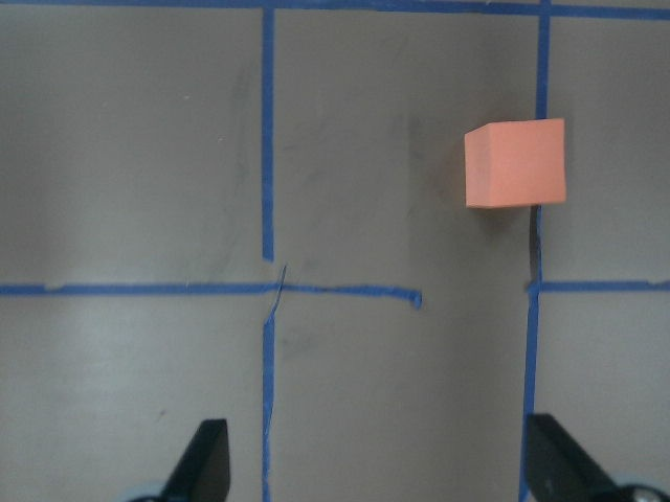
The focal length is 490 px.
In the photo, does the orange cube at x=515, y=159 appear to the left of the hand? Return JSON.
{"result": false}
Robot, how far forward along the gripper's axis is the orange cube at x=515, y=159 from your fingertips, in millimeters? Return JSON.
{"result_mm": 217}
